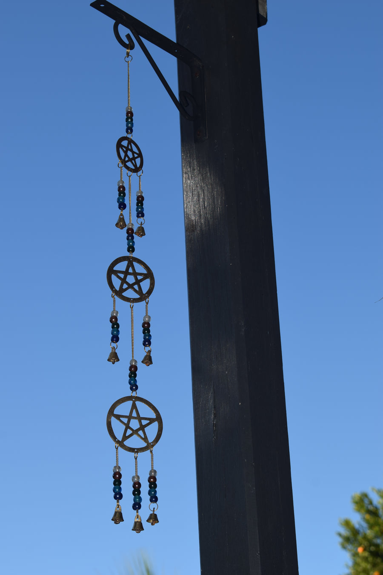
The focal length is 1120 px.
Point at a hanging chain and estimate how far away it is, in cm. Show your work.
Location: (132, 330)
Opposite edges: (131, 303), (133, 359)
Size in the image = sqrt((133 - 131)^2 + (359 - 303)^2) = 56 px
True size: about 6.0 cm
Depth = focal length * true size / size in the image = 1120 * 6.0 / 56 = 120.0 cm
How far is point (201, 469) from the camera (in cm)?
102.5
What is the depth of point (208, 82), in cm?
112.0
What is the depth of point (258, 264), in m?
1.066
